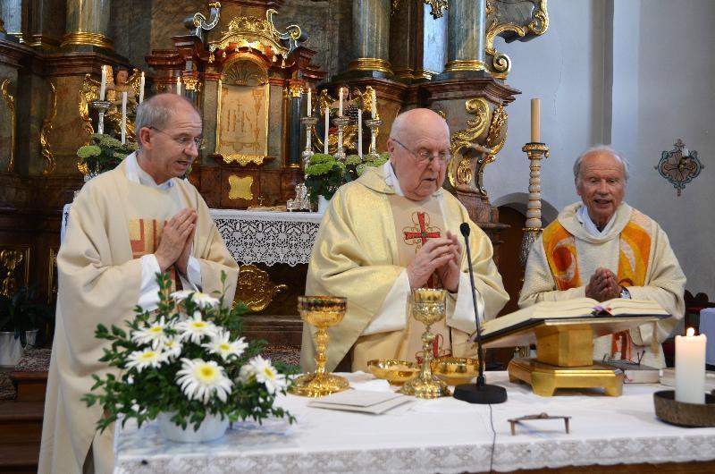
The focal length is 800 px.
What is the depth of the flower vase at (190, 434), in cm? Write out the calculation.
Edges: (156, 421), (229, 425)
Real span: about 16.9 cm
Span in pixels = sqrt((229 - 156)^2 + (425 - 421)^2) = 73 px
Depth = focal length * real span / span in pixels = 800 * 16.9 / 73 = 185.2 cm
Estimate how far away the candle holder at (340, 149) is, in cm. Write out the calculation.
Edges: (342, 115), (337, 158)
Real span: about 35.2 cm
Span in pixels = sqrt((342 - 337)^2 + (158 - 115)^2) = 43 px
Depth = focal length * real span / span in pixels = 800 * 35.2 / 43 = 654.9 cm
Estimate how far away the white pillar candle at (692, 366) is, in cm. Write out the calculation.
Edges: (690, 328), (689, 403)
Real span: about 19.5 cm
Span in pixels = sqrt((690 - 689)^2 + (403 - 328)^2) = 75 px
Depth = focal length * real span / span in pixels = 800 * 19.5 / 75 = 208.0 cm
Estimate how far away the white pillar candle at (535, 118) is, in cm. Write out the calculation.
Edges: (535, 98), (535, 143)
Real span: about 30.1 cm
Span in pixels = 143 - 98 = 45 px
Depth = focal length * real span / span in pixels = 800 * 30.1 / 45 = 535.1 cm
